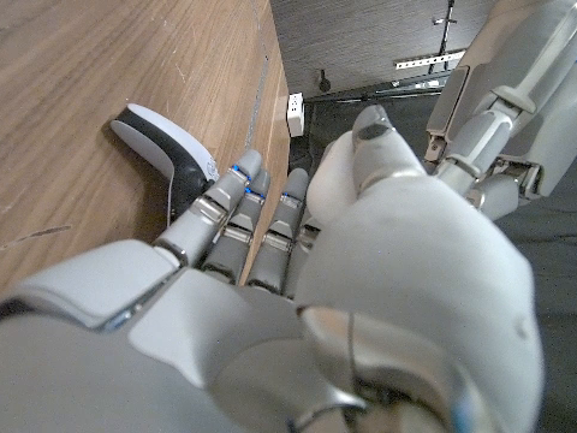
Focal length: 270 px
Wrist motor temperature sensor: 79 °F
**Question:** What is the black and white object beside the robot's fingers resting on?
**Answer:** It is resting on the wooden surface.

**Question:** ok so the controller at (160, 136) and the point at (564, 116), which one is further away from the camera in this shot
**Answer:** the controller at (160, 136)

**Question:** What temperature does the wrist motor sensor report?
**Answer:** The wrist motor sensor reports 79 °F.

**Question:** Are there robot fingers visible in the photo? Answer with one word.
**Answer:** Yes

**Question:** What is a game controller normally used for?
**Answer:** Playing video games

